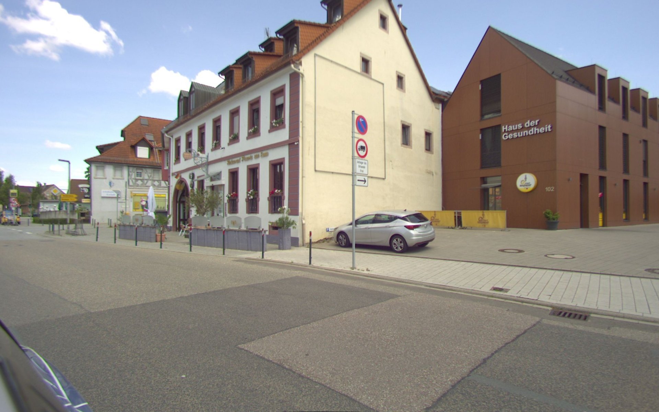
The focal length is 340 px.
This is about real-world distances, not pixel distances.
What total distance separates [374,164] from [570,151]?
1025 centimetres

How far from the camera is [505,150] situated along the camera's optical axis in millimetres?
19541

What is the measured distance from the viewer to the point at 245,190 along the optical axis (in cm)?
1807

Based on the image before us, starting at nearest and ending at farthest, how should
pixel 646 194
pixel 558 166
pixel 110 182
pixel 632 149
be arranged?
pixel 558 166
pixel 632 149
pixel 646 194
pixel 110 182

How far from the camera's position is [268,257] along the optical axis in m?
11.3

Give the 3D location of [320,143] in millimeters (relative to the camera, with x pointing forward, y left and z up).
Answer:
(15597, 171, 2701)

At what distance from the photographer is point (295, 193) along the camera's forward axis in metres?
14.9

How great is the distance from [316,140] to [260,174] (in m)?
3.46

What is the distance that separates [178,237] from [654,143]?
3270 cm

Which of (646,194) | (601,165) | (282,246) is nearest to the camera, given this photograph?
(282,246)

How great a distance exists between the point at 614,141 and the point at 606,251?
590 inches

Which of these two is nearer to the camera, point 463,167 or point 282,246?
point 282,246

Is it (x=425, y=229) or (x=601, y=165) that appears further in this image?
(x=601, y=165)

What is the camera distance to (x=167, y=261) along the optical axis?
10.5 m

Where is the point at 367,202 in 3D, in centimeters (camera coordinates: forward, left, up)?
(1778, -226, 11)

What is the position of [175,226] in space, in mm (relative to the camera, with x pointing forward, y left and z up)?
(26590, 11575, -1615)

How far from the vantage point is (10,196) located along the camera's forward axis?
40.4m

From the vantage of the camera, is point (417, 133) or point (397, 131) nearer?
point (397, 131)

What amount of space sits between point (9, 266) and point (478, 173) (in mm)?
21716

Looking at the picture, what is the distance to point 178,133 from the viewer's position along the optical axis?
2594cm

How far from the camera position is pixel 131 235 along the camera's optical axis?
62.2 feet

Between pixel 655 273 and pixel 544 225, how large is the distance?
1086 centimetres

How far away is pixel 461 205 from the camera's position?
22.0 meters
